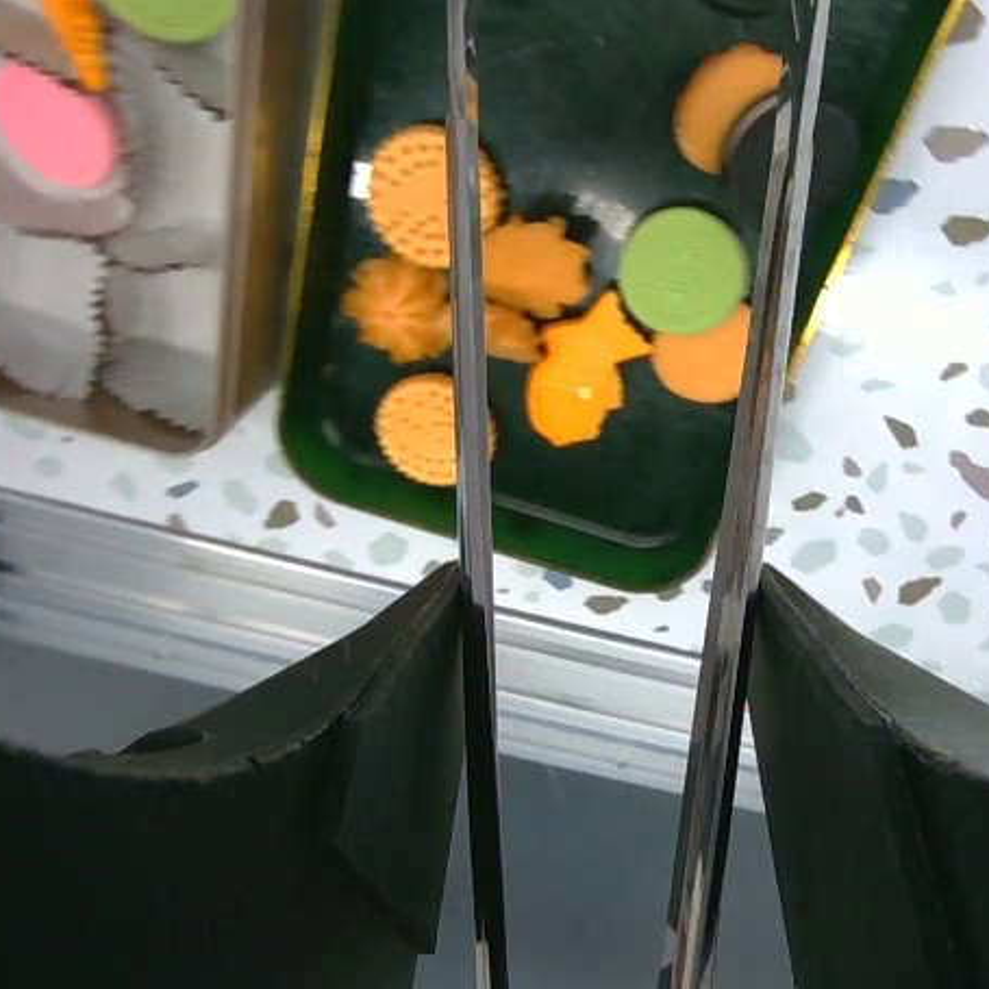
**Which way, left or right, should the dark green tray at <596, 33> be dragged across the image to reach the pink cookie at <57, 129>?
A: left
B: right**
A

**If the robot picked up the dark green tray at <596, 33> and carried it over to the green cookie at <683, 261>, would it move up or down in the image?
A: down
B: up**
A

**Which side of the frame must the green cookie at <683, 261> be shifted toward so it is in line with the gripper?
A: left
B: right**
A

